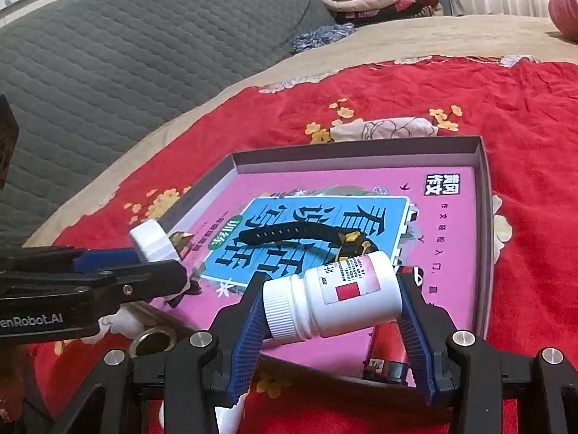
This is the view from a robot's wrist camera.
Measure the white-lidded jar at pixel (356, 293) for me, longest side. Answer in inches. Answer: approx. 1.8 inches
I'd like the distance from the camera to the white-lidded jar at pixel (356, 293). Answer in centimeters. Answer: approx. 9.7 centimeters
